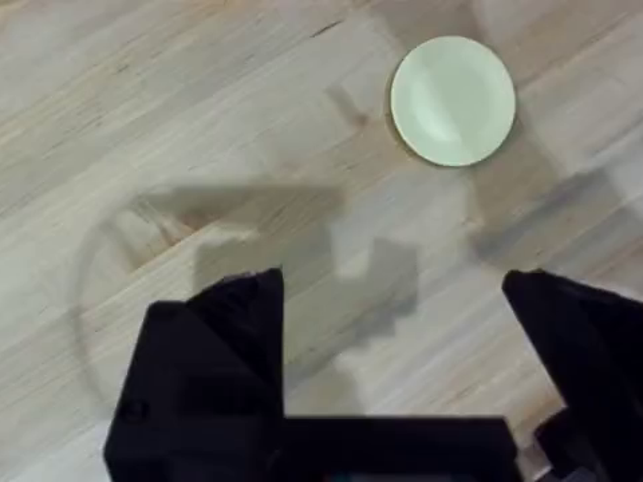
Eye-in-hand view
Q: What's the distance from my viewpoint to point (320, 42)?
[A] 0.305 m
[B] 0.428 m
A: [B] 0.428 m
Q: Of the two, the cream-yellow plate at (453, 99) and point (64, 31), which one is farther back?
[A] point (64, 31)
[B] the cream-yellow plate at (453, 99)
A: [B] the cream-yellow plate at (453, 99)
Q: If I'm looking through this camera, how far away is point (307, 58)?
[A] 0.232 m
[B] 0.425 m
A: [B] 0.425 m
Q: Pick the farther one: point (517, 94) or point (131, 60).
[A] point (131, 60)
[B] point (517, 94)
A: [B] point (517, 94)
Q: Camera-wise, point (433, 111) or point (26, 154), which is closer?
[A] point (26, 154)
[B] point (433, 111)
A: [A] point (26, 154)
